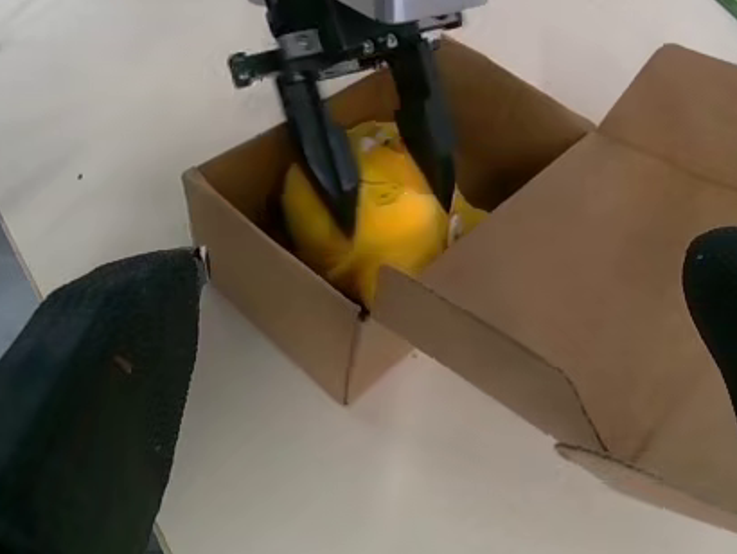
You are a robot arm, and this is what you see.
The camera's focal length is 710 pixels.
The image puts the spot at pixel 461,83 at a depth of 32.3cm.
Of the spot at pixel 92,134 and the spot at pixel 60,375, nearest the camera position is the spot at pixel 60,375.
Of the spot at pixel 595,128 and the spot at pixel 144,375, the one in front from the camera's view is the spot at pixel 144,375.
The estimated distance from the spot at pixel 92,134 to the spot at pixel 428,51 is 19.1cm.
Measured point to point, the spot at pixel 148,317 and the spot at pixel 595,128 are 26.7cm apart.
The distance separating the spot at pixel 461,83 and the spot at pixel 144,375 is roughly 27.2cm.
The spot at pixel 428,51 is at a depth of 27.8cm.
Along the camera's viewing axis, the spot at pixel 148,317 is 8.2cm out.
